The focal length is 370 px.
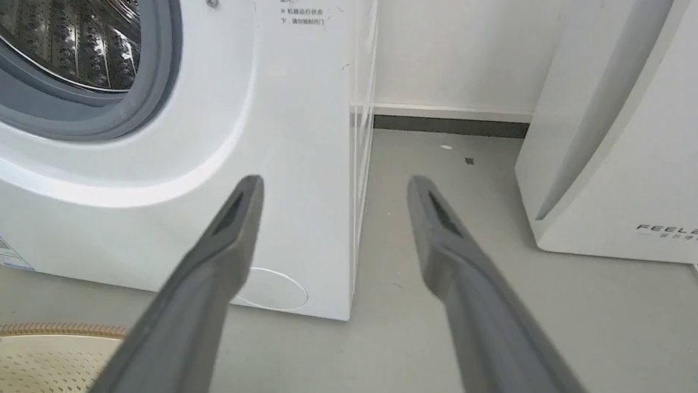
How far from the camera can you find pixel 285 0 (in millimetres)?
225

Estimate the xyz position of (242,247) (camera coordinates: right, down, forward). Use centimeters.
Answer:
(-2.6, 1.2, 8.8)

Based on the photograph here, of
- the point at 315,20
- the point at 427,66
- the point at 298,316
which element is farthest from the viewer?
the point at 427,66

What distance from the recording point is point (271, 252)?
43.5 cm

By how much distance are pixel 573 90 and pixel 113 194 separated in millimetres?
616

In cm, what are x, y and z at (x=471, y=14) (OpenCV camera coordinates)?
(23.5, -35.0, 68.6)

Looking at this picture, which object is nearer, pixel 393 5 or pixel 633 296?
pixel 633 296

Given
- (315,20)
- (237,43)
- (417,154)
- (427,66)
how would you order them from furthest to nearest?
(417,154) → (427,66) → (237,43) → (315,20)

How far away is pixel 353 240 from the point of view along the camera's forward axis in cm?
42.5

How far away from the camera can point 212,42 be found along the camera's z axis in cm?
27.3

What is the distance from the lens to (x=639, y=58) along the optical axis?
413 mm

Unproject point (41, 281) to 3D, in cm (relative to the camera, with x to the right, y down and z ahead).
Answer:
(-53.4, 14.9, 60.7)

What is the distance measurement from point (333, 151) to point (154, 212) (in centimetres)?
23.8

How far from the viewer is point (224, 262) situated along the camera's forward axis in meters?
0.082

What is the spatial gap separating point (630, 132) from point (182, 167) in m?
0.515

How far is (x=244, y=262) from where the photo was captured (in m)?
0.089

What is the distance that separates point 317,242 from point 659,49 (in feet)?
1.348

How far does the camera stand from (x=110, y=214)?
0.425 m

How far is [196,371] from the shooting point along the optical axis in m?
0.065

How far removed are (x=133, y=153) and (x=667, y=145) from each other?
616 mm

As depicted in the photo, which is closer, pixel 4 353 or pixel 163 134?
pixel 163 134

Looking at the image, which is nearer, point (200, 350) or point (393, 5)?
point (200, 350)

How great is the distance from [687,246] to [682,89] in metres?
0.320
